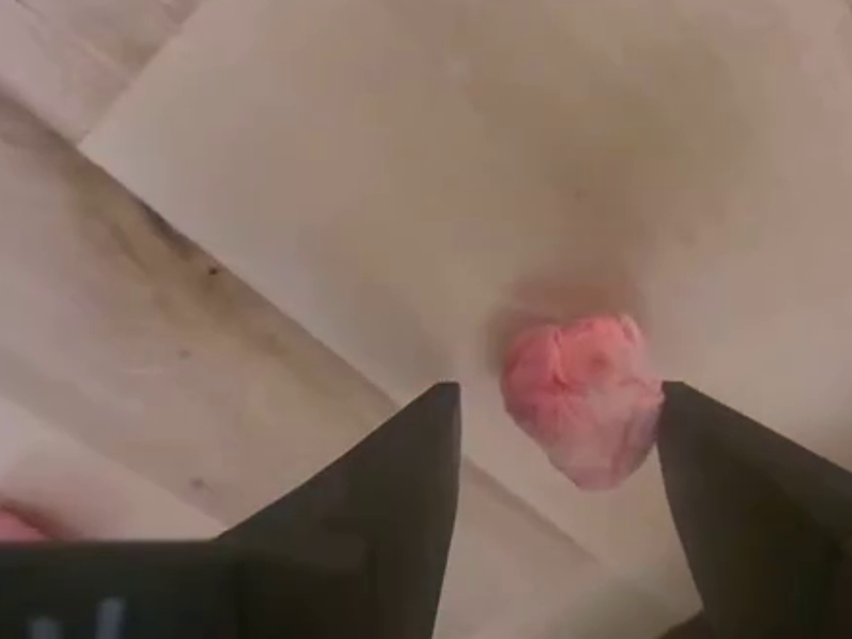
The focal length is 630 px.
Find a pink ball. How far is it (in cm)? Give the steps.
Position in the image: (583, 405)
Endpoints: (570, 321), (597, 489)
Apparent size = √((597 - 570)² + (489 - 321)²) = 170 px
Physical size ≈ 3.1 cm
Distance from the camera = focal length × physical size / apparent size = 630 × 3.1 / 170 = 11.5 cm
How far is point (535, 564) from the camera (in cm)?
15.8
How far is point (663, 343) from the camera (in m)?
0.130
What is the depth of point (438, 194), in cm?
10.9
